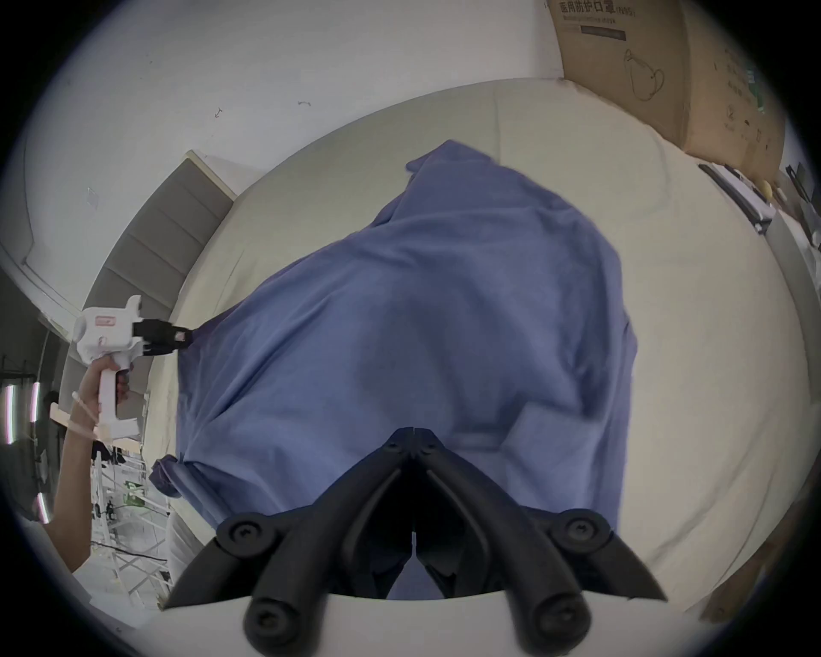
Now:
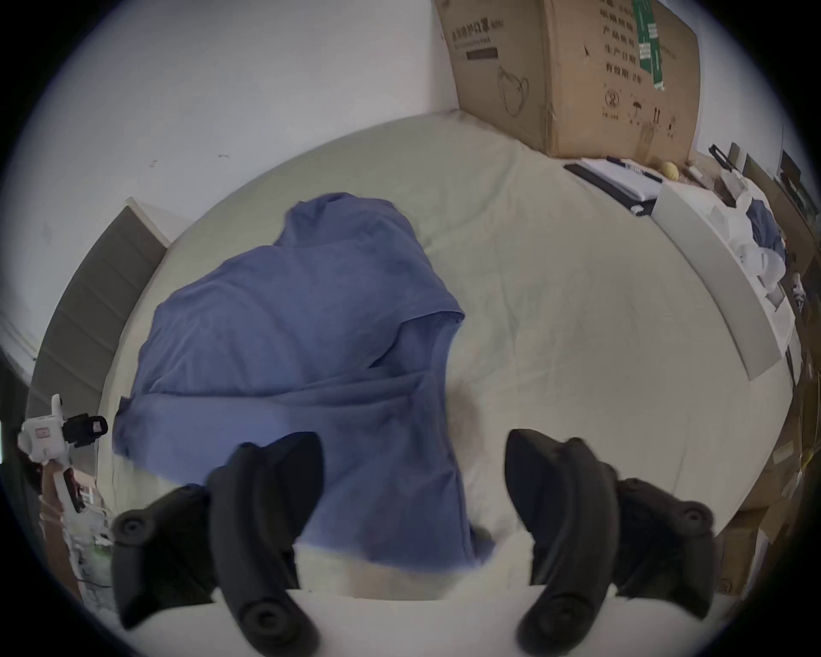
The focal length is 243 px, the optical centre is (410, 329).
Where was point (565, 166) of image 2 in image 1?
[699, 165]
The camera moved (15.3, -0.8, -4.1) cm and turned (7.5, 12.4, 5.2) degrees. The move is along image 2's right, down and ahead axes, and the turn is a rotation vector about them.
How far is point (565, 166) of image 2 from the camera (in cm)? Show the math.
Match in image 1: (699, 165)
Lens distortion: too large to triangulate
Estimated depth: about 30.0 cm
